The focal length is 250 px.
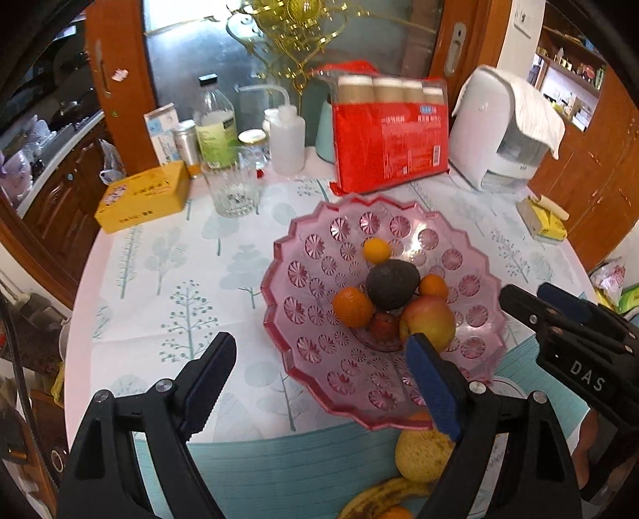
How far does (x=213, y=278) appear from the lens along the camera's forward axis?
11.97 inches

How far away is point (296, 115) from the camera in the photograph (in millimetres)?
360

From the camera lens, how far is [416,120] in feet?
1.135

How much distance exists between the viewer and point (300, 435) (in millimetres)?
211

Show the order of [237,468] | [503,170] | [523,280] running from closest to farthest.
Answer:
[237,468] → [523,280] → [503,170]

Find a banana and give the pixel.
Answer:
(383, 499)

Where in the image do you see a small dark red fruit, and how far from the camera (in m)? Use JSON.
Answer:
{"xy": [384, 325], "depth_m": 0.254}

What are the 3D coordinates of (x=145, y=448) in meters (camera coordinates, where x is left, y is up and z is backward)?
(0.199, -0.206, -0.173)

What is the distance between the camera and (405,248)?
1.049 feet

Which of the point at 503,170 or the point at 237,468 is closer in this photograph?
the point at 237,468

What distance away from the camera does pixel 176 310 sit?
275 mm

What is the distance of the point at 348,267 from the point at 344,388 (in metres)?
0.157

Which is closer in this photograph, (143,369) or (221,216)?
(143,369)

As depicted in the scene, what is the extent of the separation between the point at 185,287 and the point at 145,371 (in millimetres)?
125

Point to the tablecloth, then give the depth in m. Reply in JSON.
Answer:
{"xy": [168, 280], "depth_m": 0.297}

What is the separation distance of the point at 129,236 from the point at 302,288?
1.094 feet

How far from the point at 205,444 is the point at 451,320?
29.0 cm

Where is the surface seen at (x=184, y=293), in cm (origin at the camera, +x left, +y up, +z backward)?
(17.6, -3.0, -29.0)

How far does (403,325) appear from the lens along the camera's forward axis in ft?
0.803

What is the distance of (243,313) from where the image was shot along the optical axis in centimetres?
28.1
